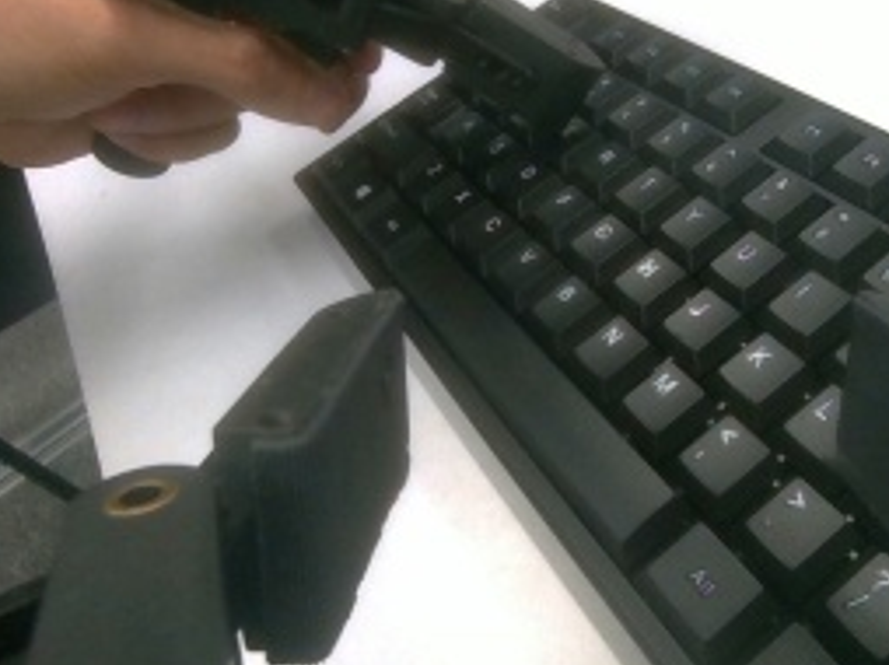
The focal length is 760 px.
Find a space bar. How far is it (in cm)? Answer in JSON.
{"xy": [624, 502], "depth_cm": 15.1}
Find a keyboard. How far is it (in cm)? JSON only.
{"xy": [631, 267], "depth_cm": 18.8}
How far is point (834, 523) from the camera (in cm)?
13.6
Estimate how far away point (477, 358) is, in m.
0.189
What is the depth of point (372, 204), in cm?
24.1
